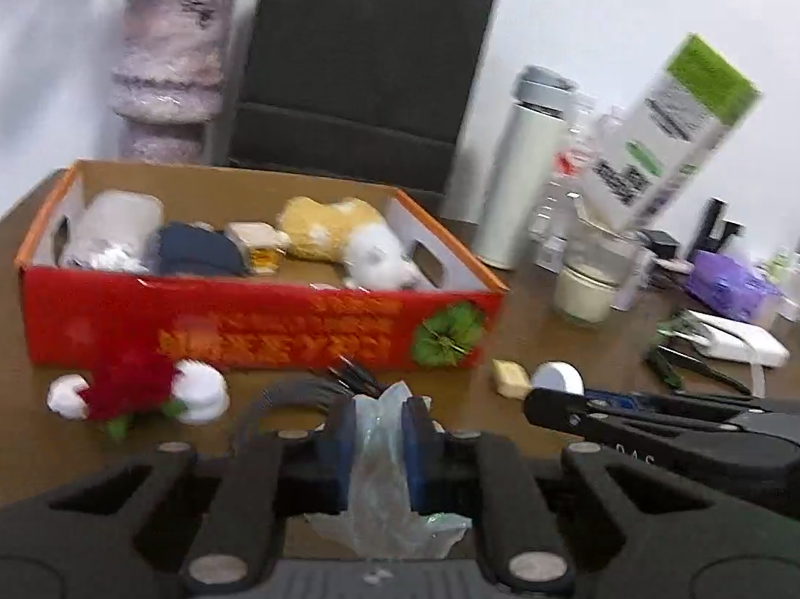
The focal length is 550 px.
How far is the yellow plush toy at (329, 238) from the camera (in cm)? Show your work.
True size ≈ 5.2 cm
Opposite edges: (328, 260), (331, 204)
Size in the image = √((331 − 328)² + (260 − 204)²) = 56 px
Distance from the camera = focal length × true size / size in the image = 550 × 5.2 / 56 = 51.1 cm
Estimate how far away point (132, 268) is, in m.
0.386
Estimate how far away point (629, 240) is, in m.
0.500
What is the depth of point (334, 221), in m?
0.503
